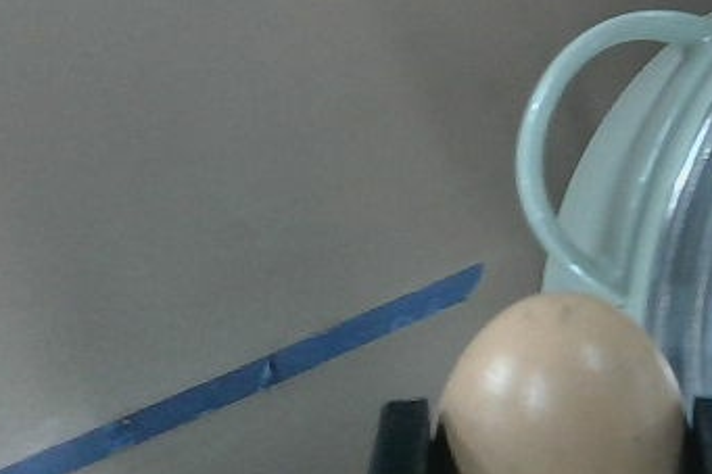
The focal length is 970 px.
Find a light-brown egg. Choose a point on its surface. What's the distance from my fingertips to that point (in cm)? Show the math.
Where the fingertips would meet: pixel (558, 460), depth ~ 16.0 cm
Light-brown egg: pixel (564, 424), depth ~ 14.5 cm
Ahead = object depth - fingertip depth = 14.5 - 16.0 = -1.5 cm
Right of the fingertips ~ 0.0 cm
Down from the fingertips ~ -1.1 cm
Straight-line distance = sqrt(ahead**2 + right**2 + down**2) = sqrt((-1.5)**2 + 0.0**2 + (-1.1)**2) = 1.9 cm
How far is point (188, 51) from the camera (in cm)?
33.9
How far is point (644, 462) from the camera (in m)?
0.15
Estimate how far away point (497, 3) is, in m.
0.35
